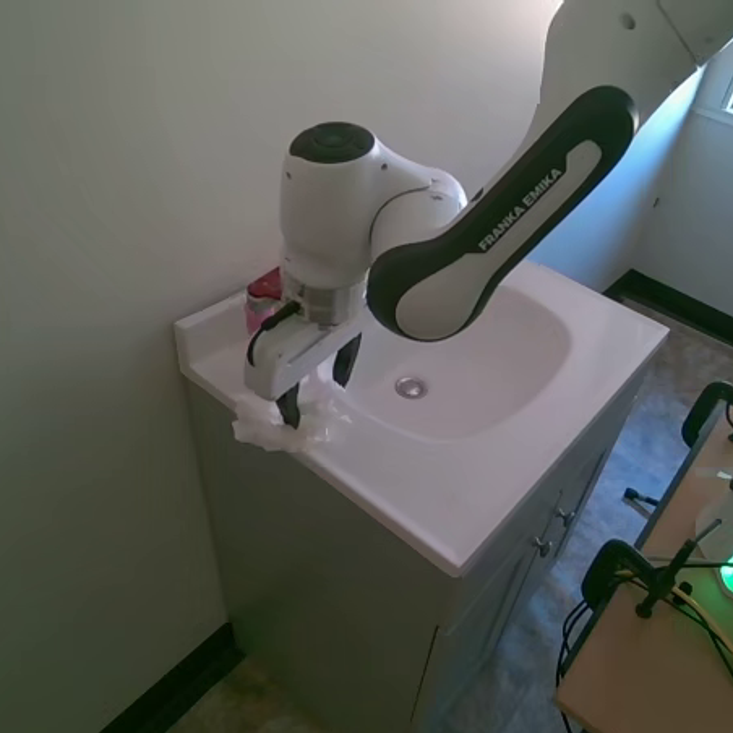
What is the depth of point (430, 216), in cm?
54.7
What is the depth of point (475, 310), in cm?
54.0
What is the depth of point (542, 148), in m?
0.464
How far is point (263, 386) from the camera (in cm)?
64.2
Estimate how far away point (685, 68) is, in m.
0.472
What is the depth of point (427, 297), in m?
0.517
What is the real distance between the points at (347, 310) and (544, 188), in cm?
24.3
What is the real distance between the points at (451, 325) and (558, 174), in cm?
14.6
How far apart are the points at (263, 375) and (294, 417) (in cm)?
11.9
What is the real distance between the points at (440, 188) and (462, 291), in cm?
11.7
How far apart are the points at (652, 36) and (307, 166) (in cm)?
27.8
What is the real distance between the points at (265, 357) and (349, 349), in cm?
16.1
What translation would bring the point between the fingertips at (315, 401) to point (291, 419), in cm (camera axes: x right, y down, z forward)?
-2.1, 2.0, -4.2
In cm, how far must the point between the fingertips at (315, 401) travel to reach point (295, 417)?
5.4
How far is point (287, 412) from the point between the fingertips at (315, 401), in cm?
5.7
